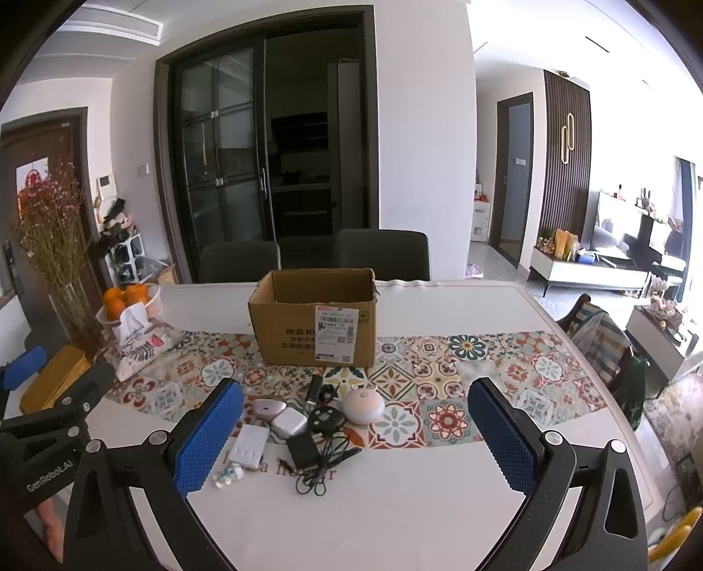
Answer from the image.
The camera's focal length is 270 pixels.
If this image were shown on a transparent display and viewed from its front, is the round white lamp to the right or left of the white power strip?
right
If this photo were turned upside down, would the round white lamp show up to the right or left of the white power strip?
left
